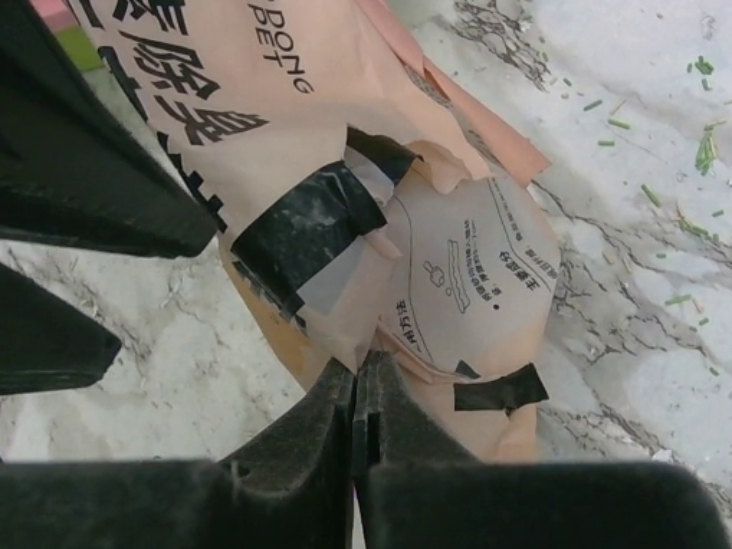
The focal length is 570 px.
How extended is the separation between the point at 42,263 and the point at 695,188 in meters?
0.37

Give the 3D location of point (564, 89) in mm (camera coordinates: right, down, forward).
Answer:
(101, -94, 286)

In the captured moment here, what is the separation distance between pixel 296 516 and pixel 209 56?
0.13 m

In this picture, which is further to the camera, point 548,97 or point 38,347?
point 548,97

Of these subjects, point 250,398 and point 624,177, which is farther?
point 250,398

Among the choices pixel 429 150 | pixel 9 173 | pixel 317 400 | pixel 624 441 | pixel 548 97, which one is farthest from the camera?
pixel 548 97

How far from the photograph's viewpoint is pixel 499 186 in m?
0.19

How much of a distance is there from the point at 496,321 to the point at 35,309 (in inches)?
4.92

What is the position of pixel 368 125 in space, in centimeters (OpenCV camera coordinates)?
(0.1, -4.2, 16.2)

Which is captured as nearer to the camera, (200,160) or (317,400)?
(317,400)

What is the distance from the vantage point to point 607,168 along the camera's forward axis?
27.4 centimetres

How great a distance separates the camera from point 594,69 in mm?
283

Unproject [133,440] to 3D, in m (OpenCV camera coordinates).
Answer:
(-0.131, 0.094, 0.320)

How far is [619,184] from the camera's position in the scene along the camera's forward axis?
0.891 ft

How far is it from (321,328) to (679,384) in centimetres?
19.9

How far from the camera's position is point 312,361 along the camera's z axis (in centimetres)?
14.9

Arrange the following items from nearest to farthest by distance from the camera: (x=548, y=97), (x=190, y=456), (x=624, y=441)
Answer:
(x=624, y=441) → (x=548, y=97) → (x=190, y=456)

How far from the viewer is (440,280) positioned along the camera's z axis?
173mm

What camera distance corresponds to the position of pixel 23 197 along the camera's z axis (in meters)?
0.08

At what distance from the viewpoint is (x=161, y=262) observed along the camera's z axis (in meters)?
0.33

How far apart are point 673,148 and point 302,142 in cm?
21.0

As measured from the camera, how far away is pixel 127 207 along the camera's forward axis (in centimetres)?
9.1

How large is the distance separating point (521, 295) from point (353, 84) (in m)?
0.09
